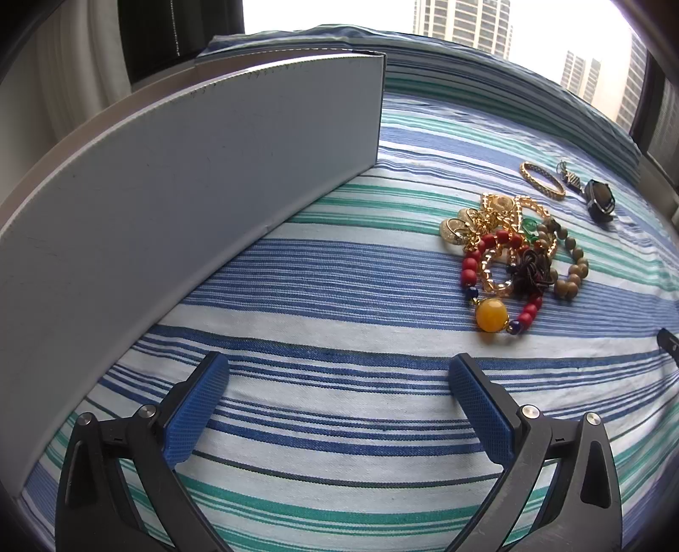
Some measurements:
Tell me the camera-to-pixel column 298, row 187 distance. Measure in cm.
15.9
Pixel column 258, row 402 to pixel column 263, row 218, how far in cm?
10.4
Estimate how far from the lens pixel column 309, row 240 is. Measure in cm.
15.8
